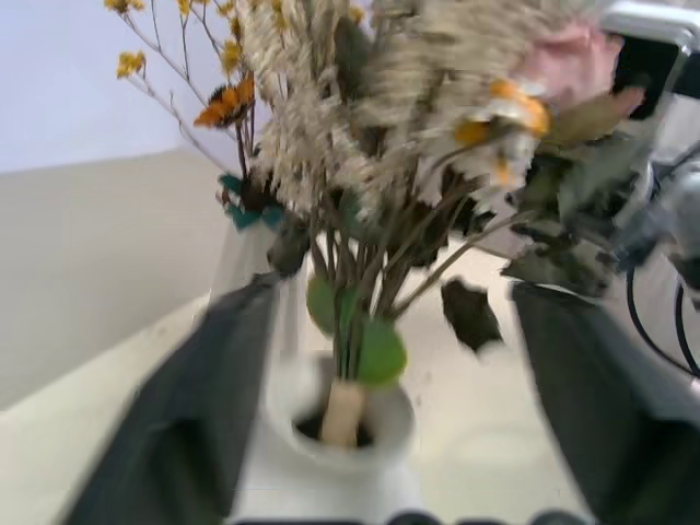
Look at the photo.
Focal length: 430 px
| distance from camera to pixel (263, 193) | 22.0 cm. |
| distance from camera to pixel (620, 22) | 19.2 cm. |
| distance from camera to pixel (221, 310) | 8.2 cm. |
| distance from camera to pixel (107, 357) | 32.1 cm. |
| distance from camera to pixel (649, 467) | 6.4 cm. |
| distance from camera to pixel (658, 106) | 19.9 cm. |
